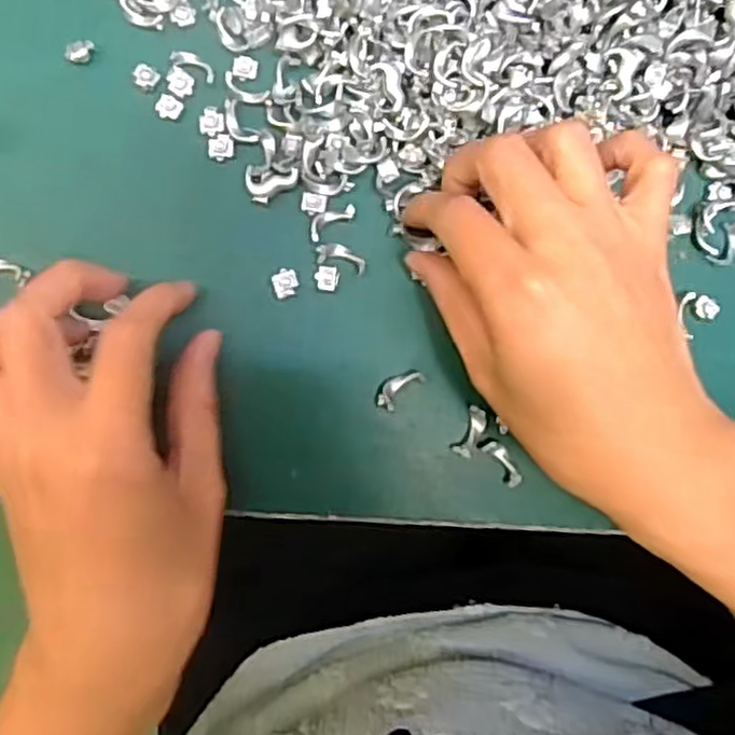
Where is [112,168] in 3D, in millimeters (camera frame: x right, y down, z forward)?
(-95, -74, 270)

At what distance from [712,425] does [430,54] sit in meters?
0.161

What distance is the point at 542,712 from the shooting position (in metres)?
0.319

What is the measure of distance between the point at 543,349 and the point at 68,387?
14.0 centimetres

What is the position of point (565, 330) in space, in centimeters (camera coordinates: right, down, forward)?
(5.7, -1.2, 22.0)

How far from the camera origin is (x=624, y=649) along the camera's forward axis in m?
0.393

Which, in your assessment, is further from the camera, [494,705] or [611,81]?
[494,705]

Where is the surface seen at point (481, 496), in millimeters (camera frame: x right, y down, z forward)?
(42, 47, 297)

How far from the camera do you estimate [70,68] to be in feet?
0.868

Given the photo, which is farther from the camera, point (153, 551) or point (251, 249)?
point (251, 249)

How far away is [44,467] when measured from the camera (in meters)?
0.217

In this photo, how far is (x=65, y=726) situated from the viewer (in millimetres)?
251

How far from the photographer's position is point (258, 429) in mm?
284

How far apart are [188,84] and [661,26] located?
0.599ft

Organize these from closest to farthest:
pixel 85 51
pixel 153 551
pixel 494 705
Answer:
1. pixel 153 551
2. pixel 85 51
3. pixel 494 705

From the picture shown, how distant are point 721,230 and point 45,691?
0.294 m

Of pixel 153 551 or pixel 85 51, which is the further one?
pixel 85 51

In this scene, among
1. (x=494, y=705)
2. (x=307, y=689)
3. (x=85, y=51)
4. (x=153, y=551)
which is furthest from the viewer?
(x=307, y=689)

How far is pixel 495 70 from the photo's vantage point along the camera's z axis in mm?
273

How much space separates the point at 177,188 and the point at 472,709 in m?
0.227

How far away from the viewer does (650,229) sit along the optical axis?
0.238 metres

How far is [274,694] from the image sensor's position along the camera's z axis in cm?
39.4

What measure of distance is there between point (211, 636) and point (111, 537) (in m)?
0.202
